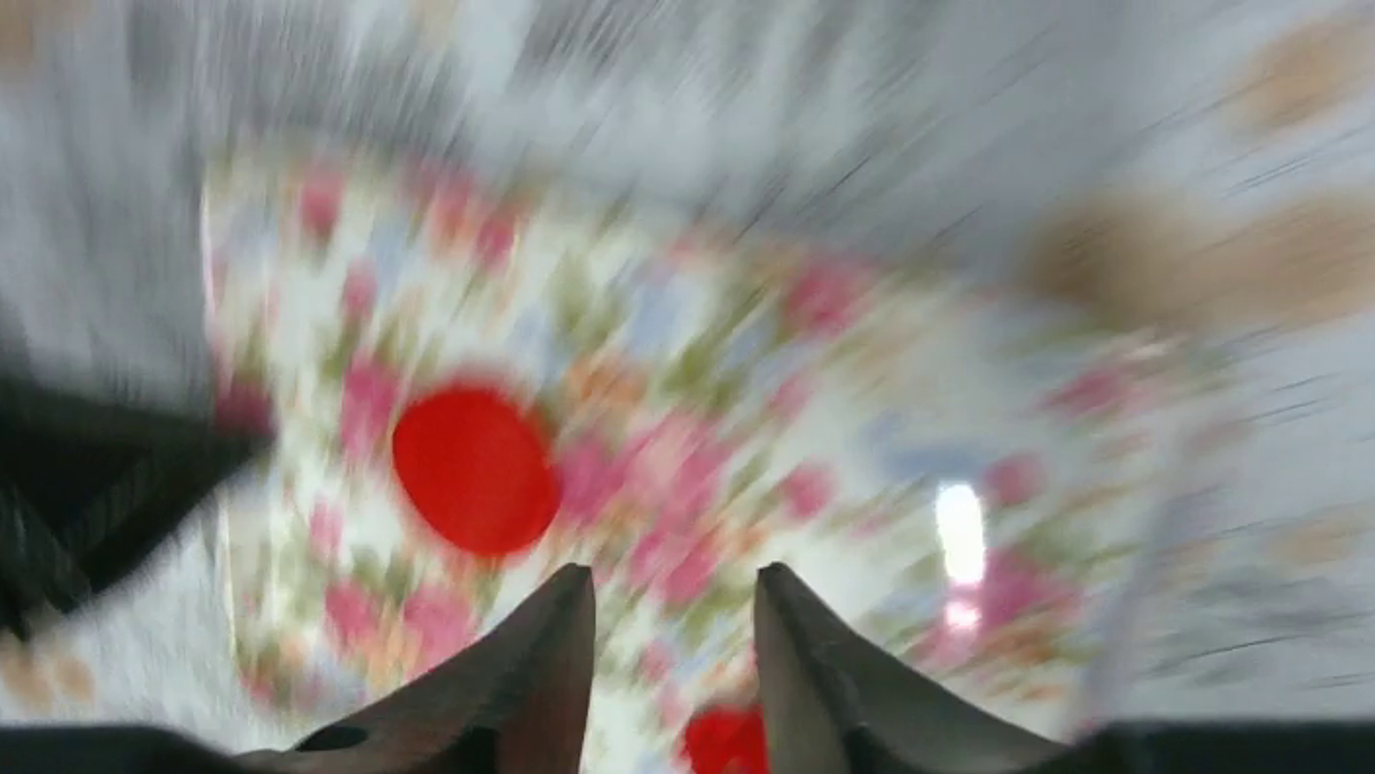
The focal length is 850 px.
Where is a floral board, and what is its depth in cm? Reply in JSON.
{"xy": [833, 415], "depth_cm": 23.0}
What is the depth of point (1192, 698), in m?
0.225
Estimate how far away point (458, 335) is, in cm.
26.3
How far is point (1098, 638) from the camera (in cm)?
22.7
